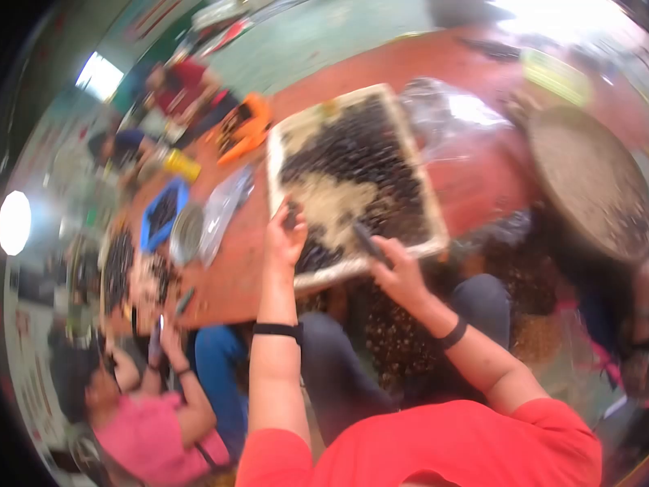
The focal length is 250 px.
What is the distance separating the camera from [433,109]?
57.2cm

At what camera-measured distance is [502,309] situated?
1.198 ft

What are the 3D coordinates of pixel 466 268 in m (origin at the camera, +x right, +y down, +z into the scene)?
(0.540, 0.097, 0.843)

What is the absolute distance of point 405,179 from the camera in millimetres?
598

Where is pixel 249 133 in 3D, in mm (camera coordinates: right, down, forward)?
(-304, -426, 883)

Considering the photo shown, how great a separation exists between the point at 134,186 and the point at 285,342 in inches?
66.79

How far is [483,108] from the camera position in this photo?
0.48 meters

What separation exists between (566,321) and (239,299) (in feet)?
3.21

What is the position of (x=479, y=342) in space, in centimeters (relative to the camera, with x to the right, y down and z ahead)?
(24.4, 16.1, 32.1)

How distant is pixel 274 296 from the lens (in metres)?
0.44

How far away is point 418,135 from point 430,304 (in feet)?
1.51

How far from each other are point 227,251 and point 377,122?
0.63m

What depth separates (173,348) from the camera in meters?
0.69

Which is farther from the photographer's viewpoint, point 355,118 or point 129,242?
point 129,242

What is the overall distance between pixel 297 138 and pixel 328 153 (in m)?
0.16

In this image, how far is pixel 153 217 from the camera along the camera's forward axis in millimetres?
1039

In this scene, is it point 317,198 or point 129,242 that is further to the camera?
point 129,242

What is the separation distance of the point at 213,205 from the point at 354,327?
0.72m

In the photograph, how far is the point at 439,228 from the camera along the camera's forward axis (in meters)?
0.54

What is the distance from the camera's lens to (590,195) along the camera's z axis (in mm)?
358
